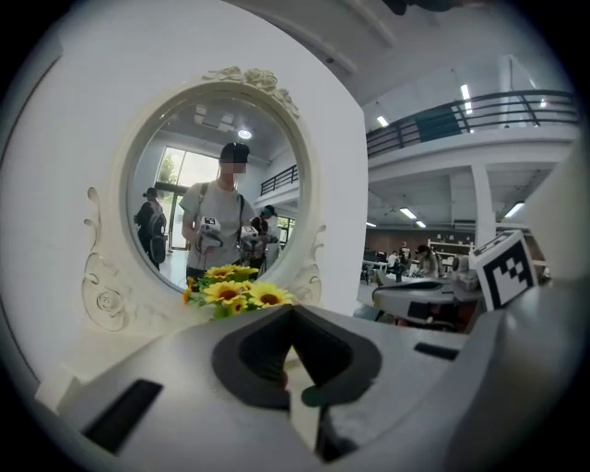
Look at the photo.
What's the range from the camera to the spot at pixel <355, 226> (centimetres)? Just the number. 59.8
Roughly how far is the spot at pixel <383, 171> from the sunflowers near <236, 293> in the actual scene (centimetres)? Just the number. 324.5
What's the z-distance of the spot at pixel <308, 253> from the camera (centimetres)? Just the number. 41.2
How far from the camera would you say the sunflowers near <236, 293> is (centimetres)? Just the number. 25.4
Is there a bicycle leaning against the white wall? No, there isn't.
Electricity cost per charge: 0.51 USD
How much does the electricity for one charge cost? The electricity for one charge costs 0.51 USD.
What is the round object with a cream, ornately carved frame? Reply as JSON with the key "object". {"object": "mirror"}
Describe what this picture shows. A wide-angle view past a gripper shows yellow flowers in front of an ornate round mirror reflecting a person in a cap, with a large room and an upper railing to the right.
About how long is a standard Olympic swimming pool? 50 metres
